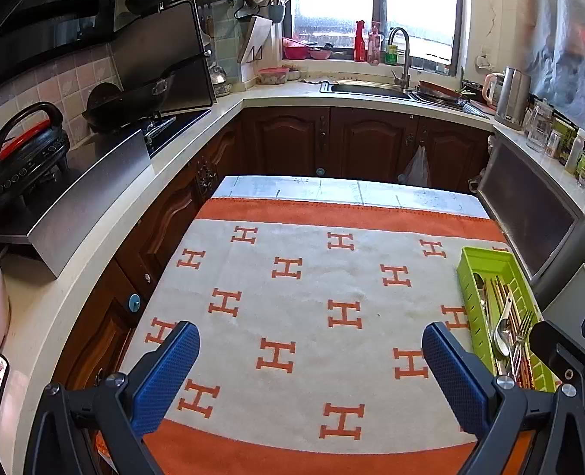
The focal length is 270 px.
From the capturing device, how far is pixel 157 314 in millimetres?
361

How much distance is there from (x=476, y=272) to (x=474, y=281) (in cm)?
8.5

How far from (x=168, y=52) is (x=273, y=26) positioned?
646mm

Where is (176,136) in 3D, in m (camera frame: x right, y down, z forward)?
(-0.330, -0.287, 0.667)

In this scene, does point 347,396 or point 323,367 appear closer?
point 347,396

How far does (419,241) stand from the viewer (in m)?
0.456

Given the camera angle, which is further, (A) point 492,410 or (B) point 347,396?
(B) point 347,396

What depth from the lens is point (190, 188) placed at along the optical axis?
679mm

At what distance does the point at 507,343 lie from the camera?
0.874 feet

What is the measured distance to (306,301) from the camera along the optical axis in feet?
1.228

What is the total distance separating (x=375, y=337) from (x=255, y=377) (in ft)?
0.536

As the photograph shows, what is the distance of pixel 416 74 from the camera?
119.5 cm

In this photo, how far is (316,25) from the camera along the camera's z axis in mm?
1211

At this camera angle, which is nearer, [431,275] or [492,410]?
[492,410]

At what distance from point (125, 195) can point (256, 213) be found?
0.899 feet

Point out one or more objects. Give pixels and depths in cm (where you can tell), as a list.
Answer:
- kettle [513, 90]
- wok [128, 99]: 56.1 cm
- sink [370, 88]: 113.3 cm

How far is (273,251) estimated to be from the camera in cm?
45.3

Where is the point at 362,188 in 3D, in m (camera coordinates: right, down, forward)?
(0.163, -0.116, 0.600)
